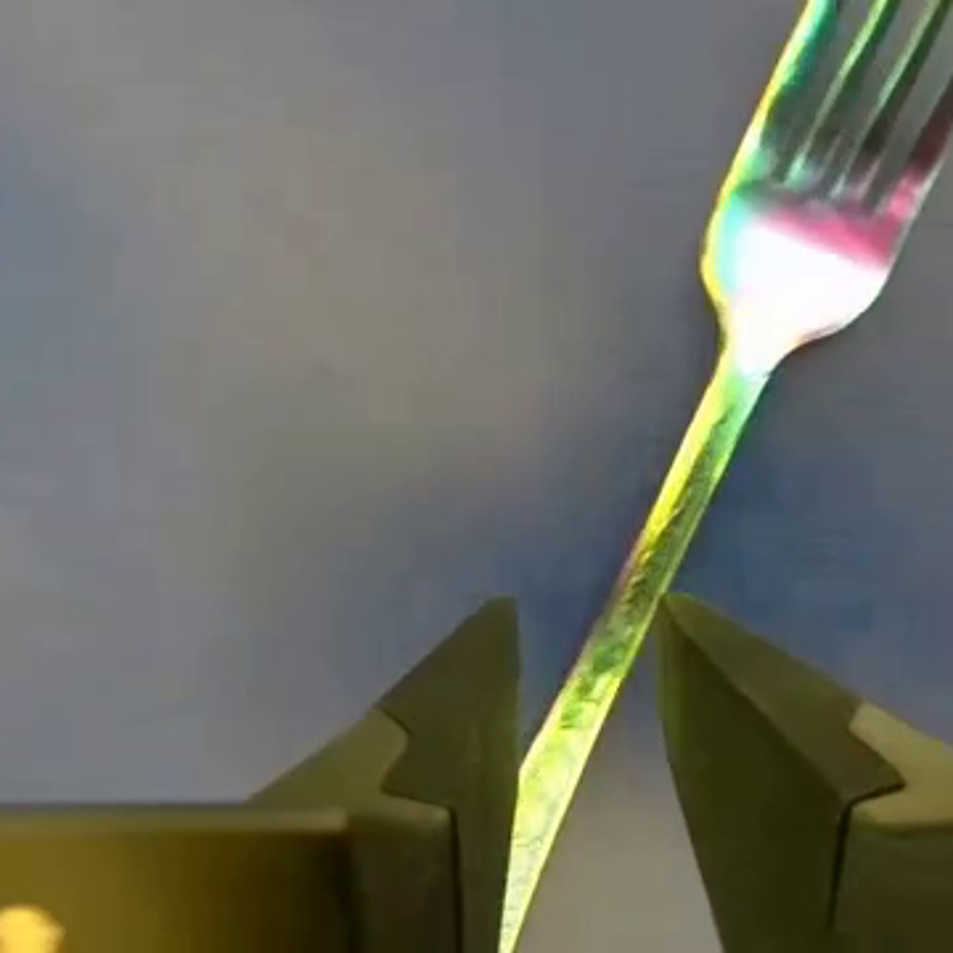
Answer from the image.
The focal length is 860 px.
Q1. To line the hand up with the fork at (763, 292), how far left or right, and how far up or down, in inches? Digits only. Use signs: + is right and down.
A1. [+1.0, -1.6]

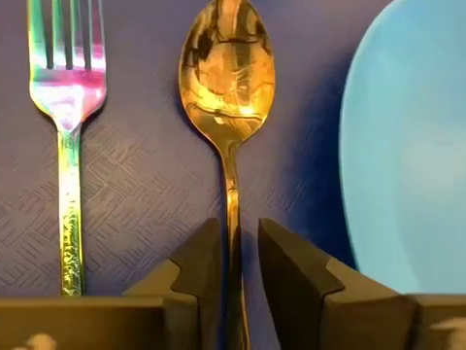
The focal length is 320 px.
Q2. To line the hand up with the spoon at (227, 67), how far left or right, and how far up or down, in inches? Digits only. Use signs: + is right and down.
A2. [-0.1, -2.1]

